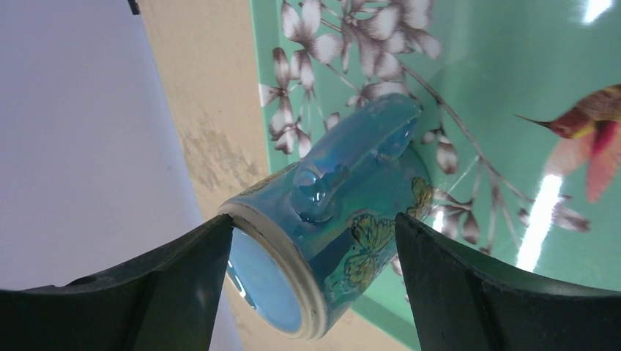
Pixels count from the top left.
Which direction, left or right from the camera's perspective, does the blue-glazed mug travel if someone pushes it directly toward the hummingbird? right
Tapping the blue-glazed mug on its right side as the camera sees it: will that move the blue-glazed mug away from the hummingbird? yes
Suppose a sheet of paper hides the photo's left half. Would most of the green floral tray seen at (496,62) be hidden? no
In top-left-origin pixel coordinates, would checking whether the y of the hummingbird exceeds the y of the blue-glazed mug return true? no
